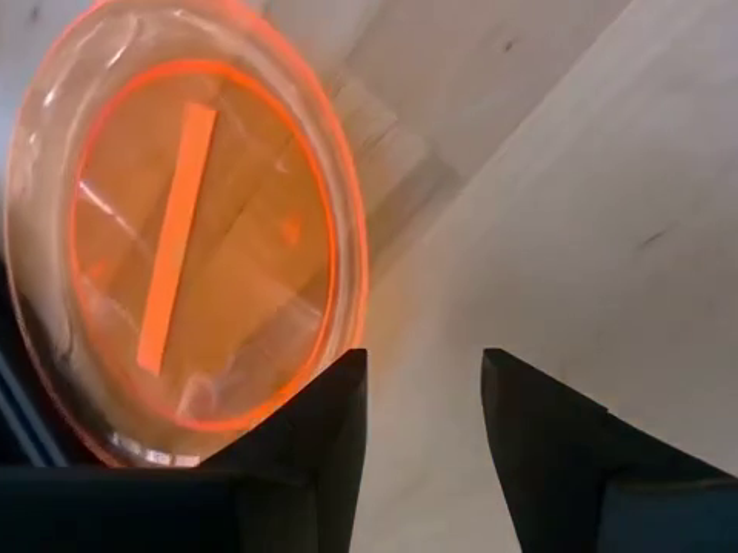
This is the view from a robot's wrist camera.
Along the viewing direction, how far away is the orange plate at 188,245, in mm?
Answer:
168 mm.
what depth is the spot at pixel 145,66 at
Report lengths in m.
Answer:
0.169 m.
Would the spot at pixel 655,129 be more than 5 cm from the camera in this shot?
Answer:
Yes.
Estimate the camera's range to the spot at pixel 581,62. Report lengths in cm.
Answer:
10.9 cm.
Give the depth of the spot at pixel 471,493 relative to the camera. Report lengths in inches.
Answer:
5.1 in.
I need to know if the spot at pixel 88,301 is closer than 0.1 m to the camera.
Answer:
No.
